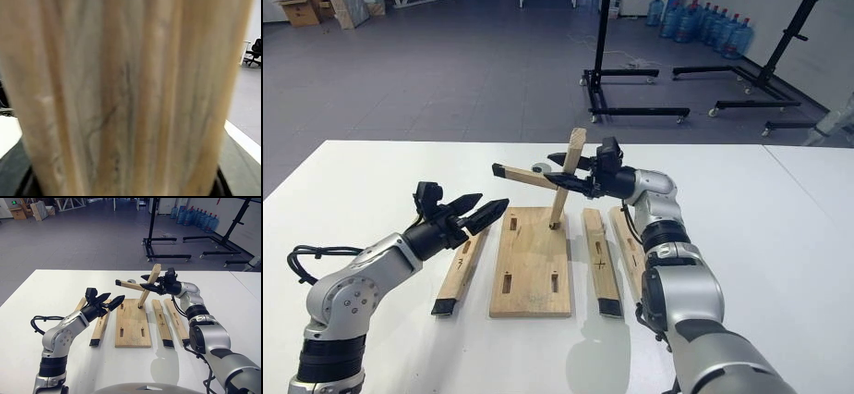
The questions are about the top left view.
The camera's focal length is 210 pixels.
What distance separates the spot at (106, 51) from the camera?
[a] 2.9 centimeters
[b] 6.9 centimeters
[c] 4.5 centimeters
c

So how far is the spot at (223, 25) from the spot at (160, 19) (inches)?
0.5 inches

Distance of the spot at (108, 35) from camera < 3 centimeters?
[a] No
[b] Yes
a

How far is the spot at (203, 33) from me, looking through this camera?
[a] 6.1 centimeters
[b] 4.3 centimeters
b

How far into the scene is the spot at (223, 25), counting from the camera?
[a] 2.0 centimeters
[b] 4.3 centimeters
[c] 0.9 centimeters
b

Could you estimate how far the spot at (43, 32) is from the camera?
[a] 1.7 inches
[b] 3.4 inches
a

